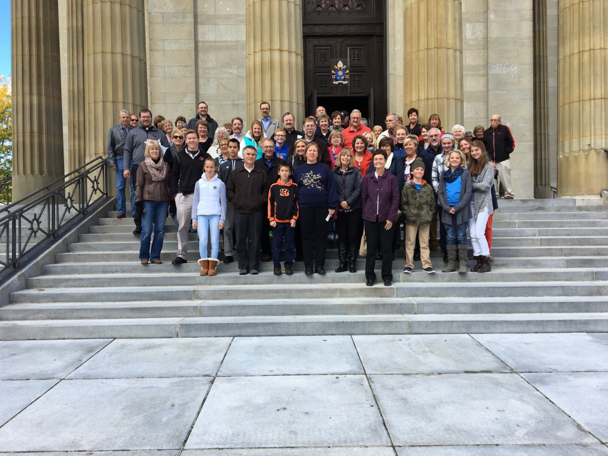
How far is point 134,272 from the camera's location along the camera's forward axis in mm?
7977

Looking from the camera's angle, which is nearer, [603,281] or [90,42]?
[603,281]

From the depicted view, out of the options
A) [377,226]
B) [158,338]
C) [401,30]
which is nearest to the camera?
[158,338]

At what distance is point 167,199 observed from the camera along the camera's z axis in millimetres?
8047

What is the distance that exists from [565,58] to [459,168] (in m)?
8.61

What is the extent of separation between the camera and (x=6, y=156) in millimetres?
43031

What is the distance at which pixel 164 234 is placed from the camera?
9141mm

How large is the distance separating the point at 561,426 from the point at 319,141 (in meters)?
6.00

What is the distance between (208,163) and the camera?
7.61 metres

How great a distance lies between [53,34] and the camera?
16.8 metres

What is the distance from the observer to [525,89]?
1705 centimetres

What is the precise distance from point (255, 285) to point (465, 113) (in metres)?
12.9

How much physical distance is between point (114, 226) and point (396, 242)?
5.82 m

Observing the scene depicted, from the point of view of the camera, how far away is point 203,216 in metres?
7.57

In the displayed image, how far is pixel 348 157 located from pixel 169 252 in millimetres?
3741

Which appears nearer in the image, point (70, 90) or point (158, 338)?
point (158, 338)

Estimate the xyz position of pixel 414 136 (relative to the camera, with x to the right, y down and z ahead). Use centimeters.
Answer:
(192, -159, 796)

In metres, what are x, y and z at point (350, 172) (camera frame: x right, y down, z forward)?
(0.79, -0.94, 7.76)

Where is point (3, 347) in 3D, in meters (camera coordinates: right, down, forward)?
(-3.89, 1.55, 5.92)

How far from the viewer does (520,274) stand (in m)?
7.64

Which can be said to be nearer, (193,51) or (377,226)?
(377,226)

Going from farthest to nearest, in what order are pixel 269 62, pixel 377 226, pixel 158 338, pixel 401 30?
pixel 401 30, pixel 269 62, pixel 377 226, pixel 158 338

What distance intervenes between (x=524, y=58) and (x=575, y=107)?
16.1 feet
